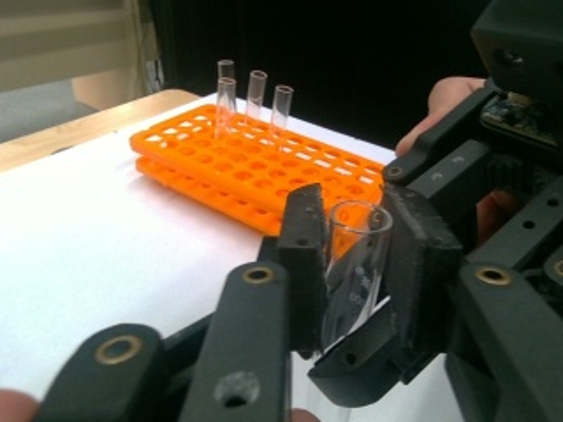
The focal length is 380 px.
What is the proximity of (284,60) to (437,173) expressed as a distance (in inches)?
48.44

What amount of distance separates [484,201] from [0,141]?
2.10m

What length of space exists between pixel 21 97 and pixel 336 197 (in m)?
2.40

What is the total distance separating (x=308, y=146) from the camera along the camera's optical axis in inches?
15.78

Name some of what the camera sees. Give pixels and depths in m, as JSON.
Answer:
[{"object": "tube", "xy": [354, 264], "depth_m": 0.092}]

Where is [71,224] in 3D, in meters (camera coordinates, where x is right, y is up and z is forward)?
(-0.185, -0.012, 0.352)

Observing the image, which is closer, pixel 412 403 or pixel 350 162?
pixel 412 403

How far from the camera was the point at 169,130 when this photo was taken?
1.348ft

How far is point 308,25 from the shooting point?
114.4 cm

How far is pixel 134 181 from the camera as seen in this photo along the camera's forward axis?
16.12 inches

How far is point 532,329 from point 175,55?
152.3 cm

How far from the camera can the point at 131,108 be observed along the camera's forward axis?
60.5cm

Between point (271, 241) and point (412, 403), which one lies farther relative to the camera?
point (412, 403)

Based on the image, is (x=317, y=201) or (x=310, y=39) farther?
(x=310, y=39)

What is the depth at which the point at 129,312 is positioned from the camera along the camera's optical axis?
281 mm

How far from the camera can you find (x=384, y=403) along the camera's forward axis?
235 mm

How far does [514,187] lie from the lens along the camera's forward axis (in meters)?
0.13

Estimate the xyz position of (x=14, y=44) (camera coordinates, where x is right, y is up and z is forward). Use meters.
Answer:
(-0.921, 0.578, 1.398)
